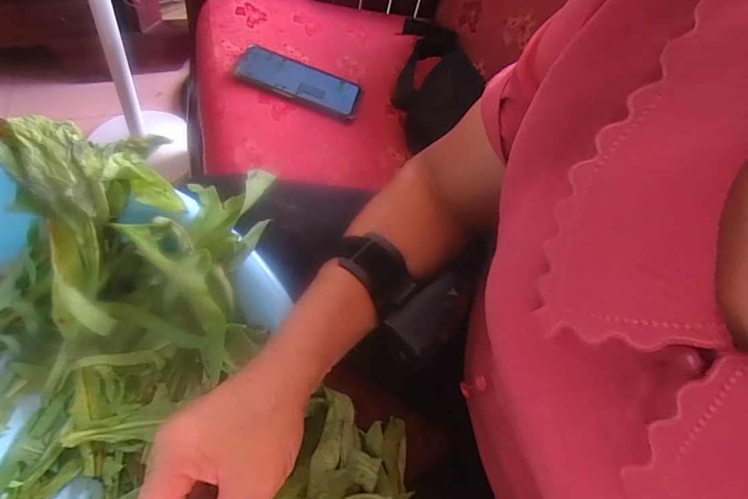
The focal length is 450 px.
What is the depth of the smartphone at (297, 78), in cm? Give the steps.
Edges: (238, 59), (358, 105)
True size parallel to the image plane ≈ 16.6 cm
Size in the image = √((358 − 238)² + (105 − 59)²) = 129 px
Depth = focal length × true size / size in the image = 450 × 16.6 / 129 = 57.9 cm
